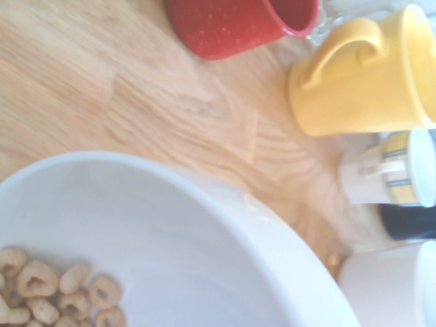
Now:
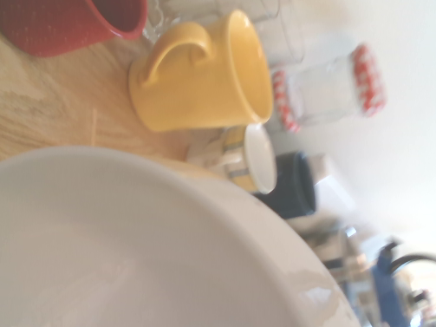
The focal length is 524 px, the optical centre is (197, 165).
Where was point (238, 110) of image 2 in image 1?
[408, 113]
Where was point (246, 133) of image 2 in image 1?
[410, 139]
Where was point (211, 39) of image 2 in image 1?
[383, 35]
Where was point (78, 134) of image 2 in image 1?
[240, 135]
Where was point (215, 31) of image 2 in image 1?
[388, 27]
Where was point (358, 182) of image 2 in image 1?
out of view
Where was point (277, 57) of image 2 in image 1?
out of view
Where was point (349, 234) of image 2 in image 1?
out of view
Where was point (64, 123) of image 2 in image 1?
[228, 124]
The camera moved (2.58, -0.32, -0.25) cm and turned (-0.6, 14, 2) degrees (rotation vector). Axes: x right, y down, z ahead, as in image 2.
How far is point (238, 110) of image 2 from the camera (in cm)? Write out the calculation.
Same point in image 1: (408, 113)
Lens distortion: small
Without the rotation = (408, 113) rotated by (0.6, -14, -2) degrees = (268, 106)
Disparity in x = 268 - 238 = 30 px
Pixels from centre = 268 - 197 = 71 px
Depth = (focal length × move right - pixels from centre × move ahead) / disparity = (524 × 2.58 - 71 × (-0.25)) / 30 = (1351.92 - (-17.75)) / 30 = 1369.67 / 30 = 45.7 cm
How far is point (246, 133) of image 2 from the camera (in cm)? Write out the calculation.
Same point in image 1: (410, 139)
Lens distortion: small
Without the rotation = (410, 139) rotated by (0.6, -14, -2) degrees = (271, 131)
Disparity in x = 271 - 246 = 25 px
Pixels from centre = 271 - 197 = 74 px
Depth = (focal length × move right - pixels from centre × move ahead) / disparity = (524 × 2.58 - 74 × (-0.25)) / 25 = (1351.92 - (-18.5)) / 25 = 1370.42 / 25 = 54.8 cm
